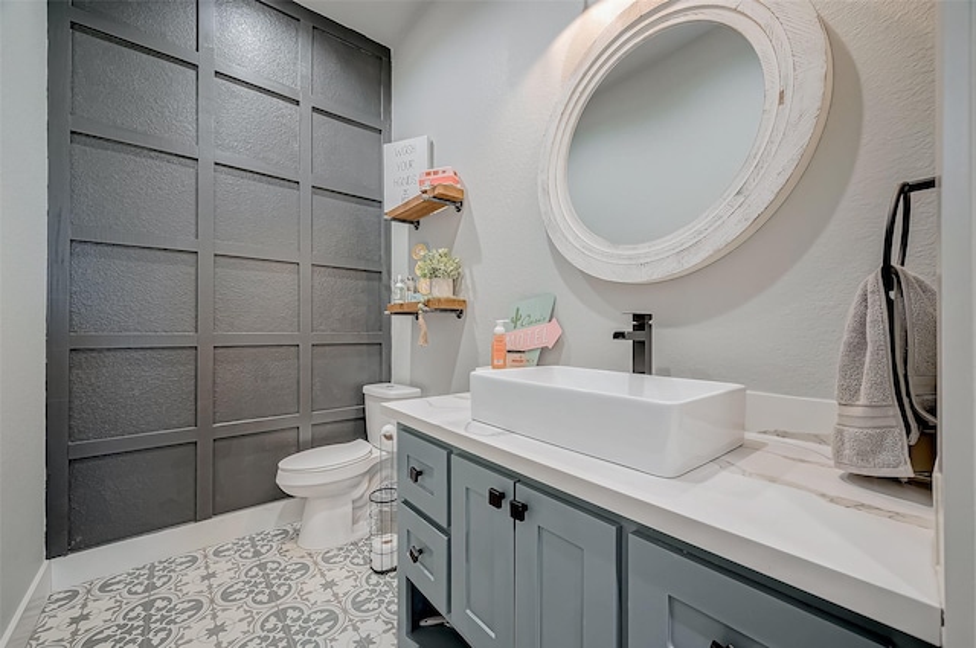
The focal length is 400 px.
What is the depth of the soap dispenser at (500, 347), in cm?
144.9
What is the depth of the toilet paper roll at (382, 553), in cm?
181.7
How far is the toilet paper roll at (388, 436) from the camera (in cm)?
198.6
